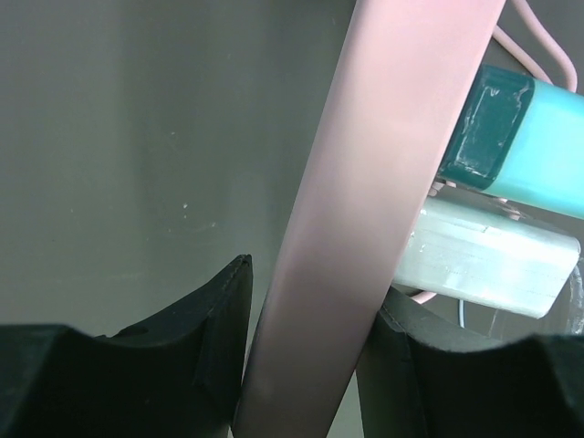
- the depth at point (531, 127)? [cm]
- about 8.8 cm
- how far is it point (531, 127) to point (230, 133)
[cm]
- about 17.6 cm
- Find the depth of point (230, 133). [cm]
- about 22.8 cm
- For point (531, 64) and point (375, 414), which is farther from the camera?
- point (531, 64)
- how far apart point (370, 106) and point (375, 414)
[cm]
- about 7.8 cm
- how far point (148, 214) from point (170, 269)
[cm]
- about 3.6 cm
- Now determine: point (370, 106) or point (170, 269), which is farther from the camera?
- point (170, 269)
